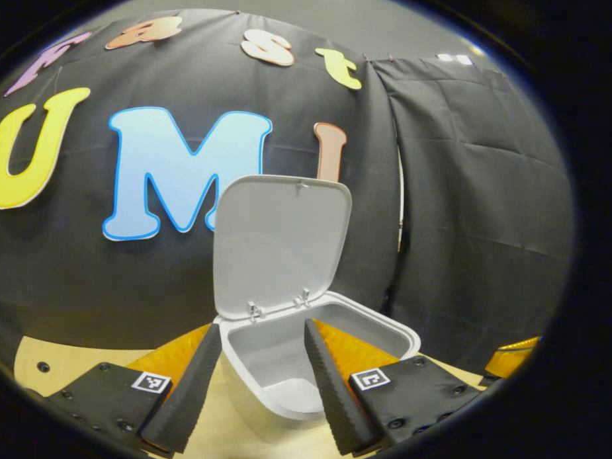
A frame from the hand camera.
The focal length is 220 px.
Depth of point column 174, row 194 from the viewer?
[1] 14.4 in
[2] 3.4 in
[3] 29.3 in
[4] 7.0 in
1
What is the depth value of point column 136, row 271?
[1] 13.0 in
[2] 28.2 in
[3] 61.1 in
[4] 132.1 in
1
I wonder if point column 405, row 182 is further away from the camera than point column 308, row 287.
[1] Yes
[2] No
1
